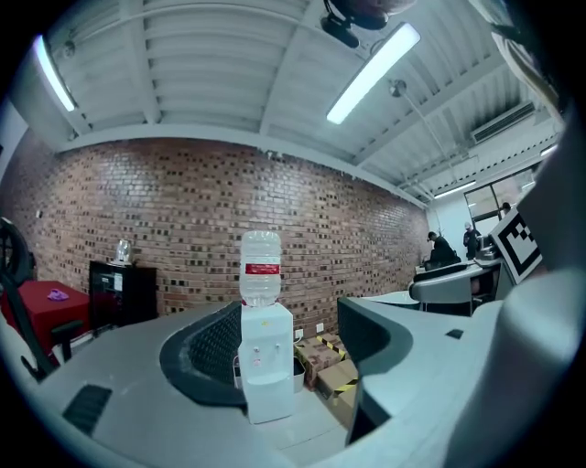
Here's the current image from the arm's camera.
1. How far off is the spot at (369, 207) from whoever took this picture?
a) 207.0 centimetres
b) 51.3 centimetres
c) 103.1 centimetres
a
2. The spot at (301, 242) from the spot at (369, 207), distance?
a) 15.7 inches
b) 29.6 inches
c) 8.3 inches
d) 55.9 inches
d
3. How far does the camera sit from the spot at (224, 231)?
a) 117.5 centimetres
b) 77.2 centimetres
a
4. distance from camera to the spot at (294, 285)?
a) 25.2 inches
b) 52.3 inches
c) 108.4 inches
b
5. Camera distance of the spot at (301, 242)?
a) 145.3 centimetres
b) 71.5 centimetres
a
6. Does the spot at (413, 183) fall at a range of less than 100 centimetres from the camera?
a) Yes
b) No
b
